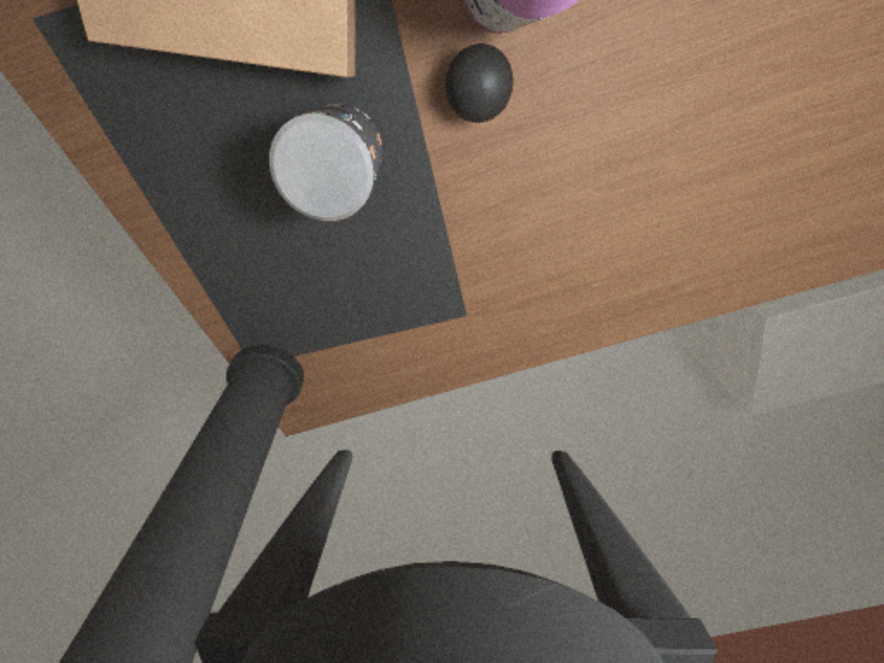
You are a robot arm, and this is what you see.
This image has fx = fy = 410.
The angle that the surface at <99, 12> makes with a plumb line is 90°.
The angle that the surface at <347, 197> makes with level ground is 1°.
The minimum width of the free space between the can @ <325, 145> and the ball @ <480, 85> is 6.8 cm.
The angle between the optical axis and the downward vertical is 33°.
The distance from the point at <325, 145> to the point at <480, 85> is 13.1 cm.
